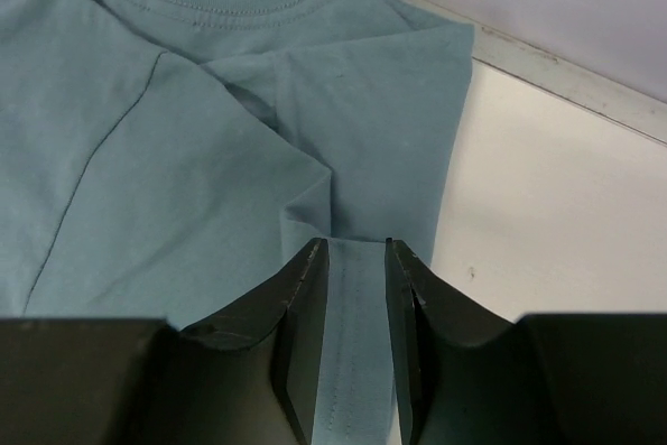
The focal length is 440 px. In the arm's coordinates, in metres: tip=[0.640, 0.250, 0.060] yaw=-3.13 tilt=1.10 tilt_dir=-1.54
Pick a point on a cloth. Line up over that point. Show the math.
Cloth: pixel (205, 123)
Going straight down, the gripper lands at: (360, 258)
Offset right in the image ≈ -0.067 m
Offset up in the image ≈ 0.059 m
Image right, in the arm's axes = (cos(yaw), sin(yaw)) = (cos(-3.13), sin(-3.13)) = (-1.000, -0.012)
Image up, in the arm's axes = (-sin(yaw), cos(yaw)) = (0.012, -1.000)
Move = offset right · image right + offset up · image up = -0.067 · (-1.000, -0.012) + 0.059 · (0.012, -1.000) = (0.068, -0.058) m
Target = tip + move = (0.640, 0.250) + (0.068, -0.058) = (0.708, 0.192) m
Length of the move = √(0.068² + (-0.058)²) = 0.089 m
Lined up before moving (within 0.02 m)? 0.089 ≥ 0.02, so no
